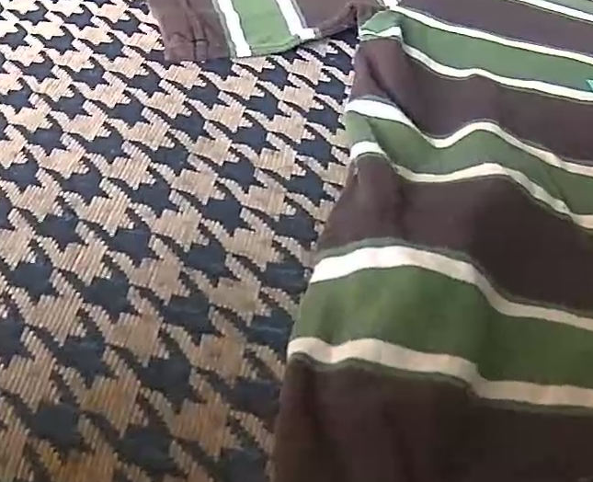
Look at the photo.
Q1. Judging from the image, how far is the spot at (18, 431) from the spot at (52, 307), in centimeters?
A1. approximately 4.0 cm

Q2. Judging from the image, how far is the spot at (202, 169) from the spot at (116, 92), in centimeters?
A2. approximately 6.0 cm

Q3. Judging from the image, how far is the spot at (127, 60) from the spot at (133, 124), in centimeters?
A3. approximately 4.8 cm

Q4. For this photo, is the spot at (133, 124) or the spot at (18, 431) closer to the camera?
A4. the spot at (18, 431)

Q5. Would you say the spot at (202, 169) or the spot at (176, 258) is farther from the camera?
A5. the spot at (202, 169)

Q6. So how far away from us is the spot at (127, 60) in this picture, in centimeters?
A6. approximately 28.2 cm

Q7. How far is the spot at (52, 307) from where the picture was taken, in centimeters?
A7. approximately 18.6 cm

